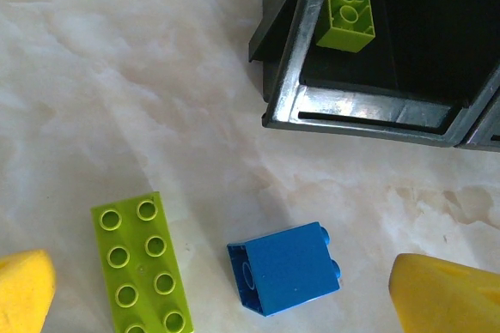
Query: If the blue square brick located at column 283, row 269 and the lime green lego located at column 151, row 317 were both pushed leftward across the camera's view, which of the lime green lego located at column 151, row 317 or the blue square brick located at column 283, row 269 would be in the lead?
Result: the lime green lego
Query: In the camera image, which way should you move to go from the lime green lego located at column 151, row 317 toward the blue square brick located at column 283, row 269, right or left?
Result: right
